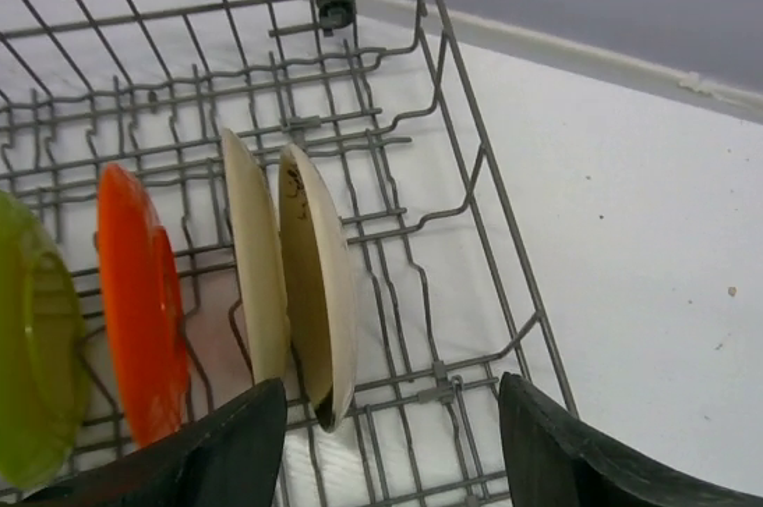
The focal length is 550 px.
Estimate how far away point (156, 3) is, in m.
0.43
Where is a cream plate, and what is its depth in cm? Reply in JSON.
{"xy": [255, 230], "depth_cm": 22.8}
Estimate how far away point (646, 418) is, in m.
0.35
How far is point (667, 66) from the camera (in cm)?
44.2
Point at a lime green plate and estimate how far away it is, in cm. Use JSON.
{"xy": [25, 383], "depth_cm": 23.5}
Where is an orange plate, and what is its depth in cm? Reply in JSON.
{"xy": [137, 266], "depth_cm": 22.7}
